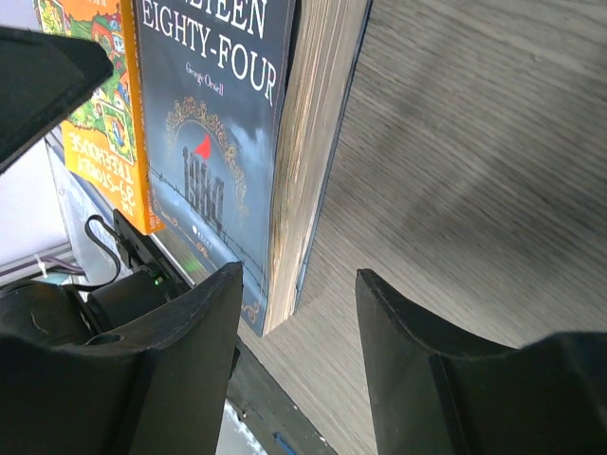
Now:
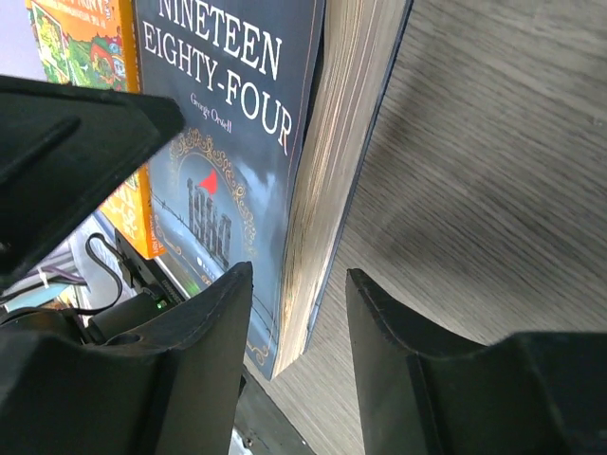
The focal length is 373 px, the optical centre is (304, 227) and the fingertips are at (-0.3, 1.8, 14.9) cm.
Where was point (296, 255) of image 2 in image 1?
[282, 204]
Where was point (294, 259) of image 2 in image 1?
[281, 208]
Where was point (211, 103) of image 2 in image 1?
[205, 69]
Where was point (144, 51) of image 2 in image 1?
[142, 26]
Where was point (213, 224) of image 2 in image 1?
[207, 189]
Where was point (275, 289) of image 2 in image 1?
[264, 242]
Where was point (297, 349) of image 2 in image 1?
[287, 308]
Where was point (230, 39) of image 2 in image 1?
[221, 5]
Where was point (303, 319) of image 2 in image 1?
[292, 277]
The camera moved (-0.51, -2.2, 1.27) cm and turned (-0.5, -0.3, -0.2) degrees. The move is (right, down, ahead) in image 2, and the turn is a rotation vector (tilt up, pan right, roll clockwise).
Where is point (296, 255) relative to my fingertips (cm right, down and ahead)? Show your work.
Match in image 1: (282, 204)
Lens distortion: small
With the camera's turn undone = (282, 204) rotated by (0.5, 0.3, 0.2) degrees = (284, 201)
Disparity in y = 201 − 255 = -54 px
Pixels from centre = 201 − 227 = -26 px
Depth = (focal length × move down − pixels from centre × move ahead) / disparity = (373 × (-2.2) − (-26) × 1.27) / (-54) = (-820.6 − (-33.02)) / (-54) = -787.58 / (-54) = 14.6 cm
Right of the camera = (x − centre x) × depth / focal length = (296 − 304) × 14.6 / 373 = -0.3 cm
Down from the camera = (y − centre y) × depth / focal length = (255 − 227) × 14.6 / 373 = 1.1 cm
From the fingertips = (right, down, depth) − fingertips = (-0.3, 1.1, 14.6) − (-0.3, 1.8, 14.9) = (0.0, -0.7, -0.3) cm
Between the fingers? yes
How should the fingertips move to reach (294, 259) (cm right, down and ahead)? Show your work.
Match in image 1: (281, 208)
Lens distortion: small
With the camera's turn undone = (281, 208) rotated by (0.5, 0.3, 0.2) degrees = (283, 205)
Disparity in y = 205 − 259 = -54 px
Pixels from centre = 205 − 227 = -22 px
Depth = (focal length × move down − pixels from centre × move ahead) / disparity = (373 × (-2.2) − (-22) × 1.27) / (-54) = (-820.6 − (-27.94)) / (-54) = -792.66 / (-54) = 14.7 cm
Right of the camera = (x − centre x) × depth / focal length = (294 − 304) × 14.7 / 373 = -0.4 cm
Down from the camera = (y − centre y) × depth / focal length = (259 − 227) × 14.7 / 373 = 1.3 cm
From the fingertips = (right, down, depth) − fingertips = (-0.4, 1.3, 14.7) − (-0.3, 1.8, 14.9) = (-0.1, -0.5, -0.2) cm
Between the fingers? yes
